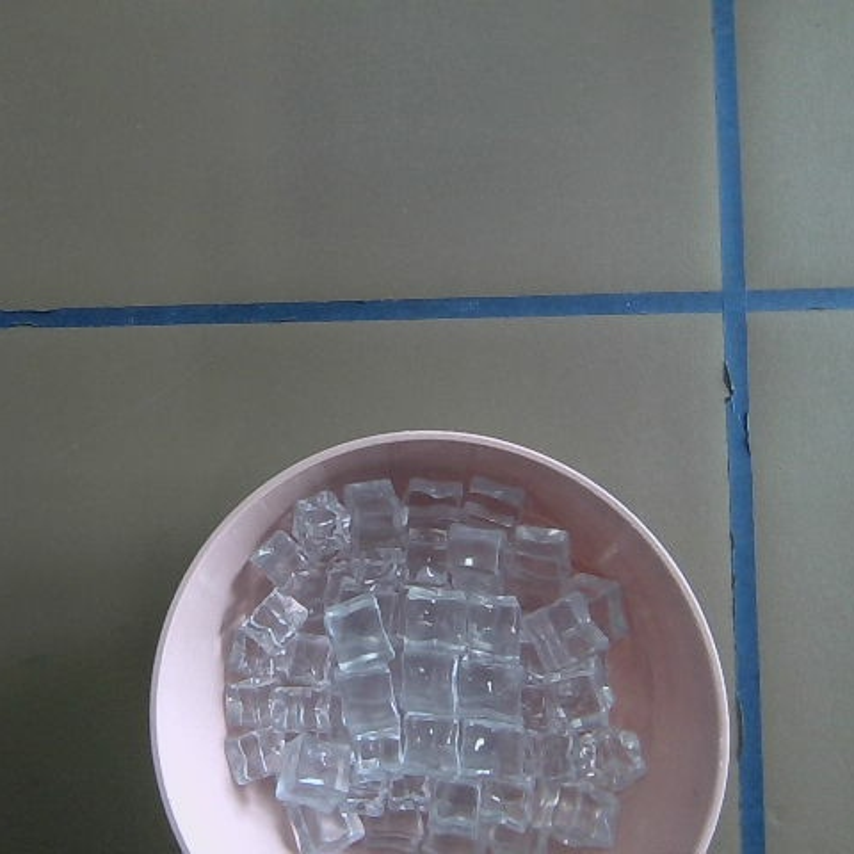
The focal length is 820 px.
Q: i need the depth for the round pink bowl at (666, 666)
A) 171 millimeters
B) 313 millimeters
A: B
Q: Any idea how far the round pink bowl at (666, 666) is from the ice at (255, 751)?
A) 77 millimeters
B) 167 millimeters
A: B
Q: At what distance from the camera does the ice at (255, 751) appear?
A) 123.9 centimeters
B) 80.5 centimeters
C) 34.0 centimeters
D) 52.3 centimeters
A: C
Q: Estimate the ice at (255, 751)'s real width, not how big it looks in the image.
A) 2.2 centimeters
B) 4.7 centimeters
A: A
